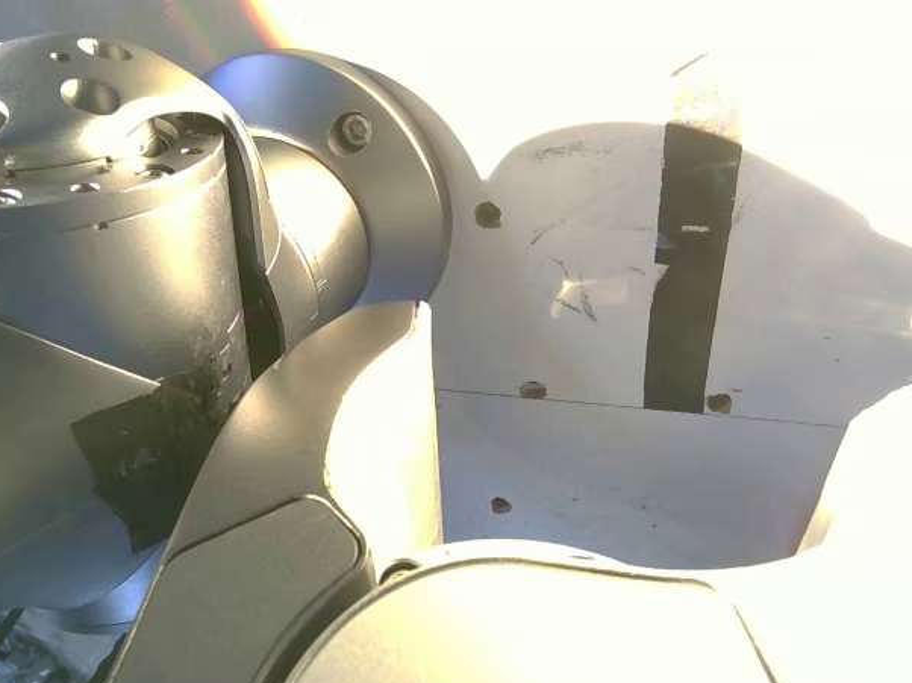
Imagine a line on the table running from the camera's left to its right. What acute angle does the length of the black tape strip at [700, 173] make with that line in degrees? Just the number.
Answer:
84
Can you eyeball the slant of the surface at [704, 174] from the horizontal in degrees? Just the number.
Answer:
0
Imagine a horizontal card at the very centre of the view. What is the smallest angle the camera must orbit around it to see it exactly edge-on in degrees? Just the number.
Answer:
55
